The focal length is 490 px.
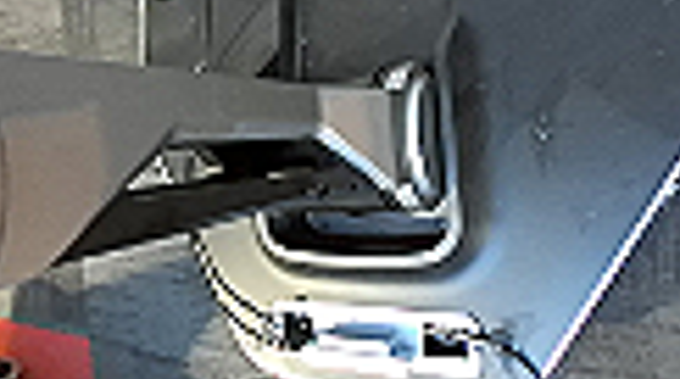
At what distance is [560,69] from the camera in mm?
397

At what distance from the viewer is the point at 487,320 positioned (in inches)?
16.91

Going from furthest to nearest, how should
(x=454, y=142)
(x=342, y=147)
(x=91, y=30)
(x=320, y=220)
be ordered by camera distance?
(x=91, y=30)
(x=320, y=220)
(x=454, y=142)
(x=342, y=147)

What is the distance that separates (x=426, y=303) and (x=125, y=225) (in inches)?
12.50

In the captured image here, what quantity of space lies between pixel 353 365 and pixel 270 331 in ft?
0.343

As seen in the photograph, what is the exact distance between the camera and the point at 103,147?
0.592 ft

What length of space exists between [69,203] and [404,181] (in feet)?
0.822

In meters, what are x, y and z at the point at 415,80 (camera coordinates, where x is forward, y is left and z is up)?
(0.385, -0.060, 0.087)

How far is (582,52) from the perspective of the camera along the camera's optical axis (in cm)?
38.9

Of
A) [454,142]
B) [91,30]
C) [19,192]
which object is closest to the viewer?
[19,192]

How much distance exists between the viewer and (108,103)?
18.3 cm

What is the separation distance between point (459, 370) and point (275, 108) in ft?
0.993

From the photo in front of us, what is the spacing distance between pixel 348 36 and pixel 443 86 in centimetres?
16.4

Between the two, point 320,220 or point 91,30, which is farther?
point 91,30

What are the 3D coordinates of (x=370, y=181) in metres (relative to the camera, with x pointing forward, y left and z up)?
(0.360, -0.023, 0.006)

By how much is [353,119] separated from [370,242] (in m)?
0.200

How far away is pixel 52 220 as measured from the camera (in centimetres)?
16.5

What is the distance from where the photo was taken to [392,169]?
1.185ft

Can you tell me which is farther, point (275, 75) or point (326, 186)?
point (275, 75)

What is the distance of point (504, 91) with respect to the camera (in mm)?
419

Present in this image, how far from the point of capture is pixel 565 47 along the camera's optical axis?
0.394 metres

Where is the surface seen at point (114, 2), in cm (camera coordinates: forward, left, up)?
(105.5, 49.3, 40.9)
